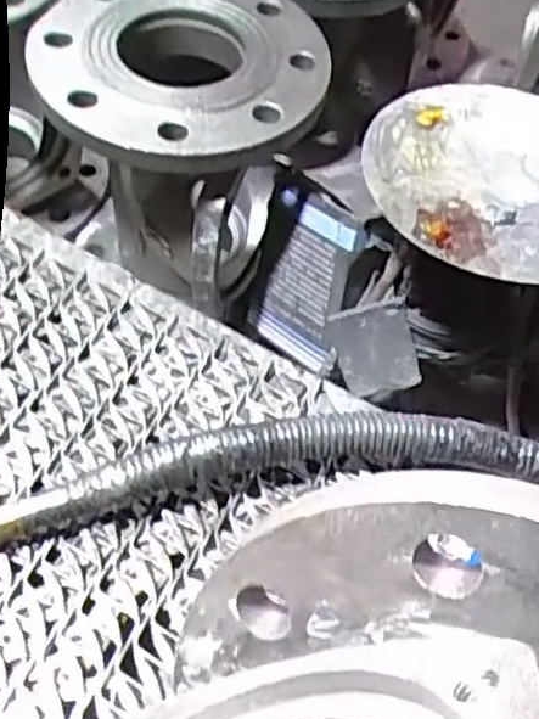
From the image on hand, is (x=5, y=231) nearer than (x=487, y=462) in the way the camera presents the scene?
No

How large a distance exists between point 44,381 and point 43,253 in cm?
8.3

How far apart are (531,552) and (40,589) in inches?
9.30

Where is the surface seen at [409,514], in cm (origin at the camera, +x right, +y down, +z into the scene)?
(3.6, 4.0, 20.7)

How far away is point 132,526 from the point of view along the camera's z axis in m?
0.378

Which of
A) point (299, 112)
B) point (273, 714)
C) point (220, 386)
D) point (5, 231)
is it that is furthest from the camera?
point (299, 112)

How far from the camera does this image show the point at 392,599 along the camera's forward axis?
0.217m

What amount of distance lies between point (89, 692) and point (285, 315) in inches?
13.41

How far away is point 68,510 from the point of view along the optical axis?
0.363m

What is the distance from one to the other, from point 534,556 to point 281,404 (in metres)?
0.232

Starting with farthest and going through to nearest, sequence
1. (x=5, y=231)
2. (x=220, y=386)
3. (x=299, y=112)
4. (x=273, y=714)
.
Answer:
1. (x=299, y=112)
2. (x=5, y=231)
3. (x=220, y=386)
4. (x=273, y=714)

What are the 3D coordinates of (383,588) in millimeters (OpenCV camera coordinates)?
(31, 62, 218)

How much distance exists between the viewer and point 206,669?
25.9 cm

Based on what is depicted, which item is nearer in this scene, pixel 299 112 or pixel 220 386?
pixel 220 386

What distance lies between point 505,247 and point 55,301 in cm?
24.6

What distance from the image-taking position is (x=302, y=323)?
0.603 metres

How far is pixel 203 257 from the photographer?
55.6cm

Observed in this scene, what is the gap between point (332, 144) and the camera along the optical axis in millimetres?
622

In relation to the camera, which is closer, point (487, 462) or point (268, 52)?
point (487, 462)

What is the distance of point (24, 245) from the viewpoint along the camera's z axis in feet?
1.531

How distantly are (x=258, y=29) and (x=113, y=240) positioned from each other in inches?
8.67

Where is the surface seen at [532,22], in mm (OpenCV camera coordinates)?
(283, -362, 874)

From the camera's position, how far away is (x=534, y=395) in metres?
0.627
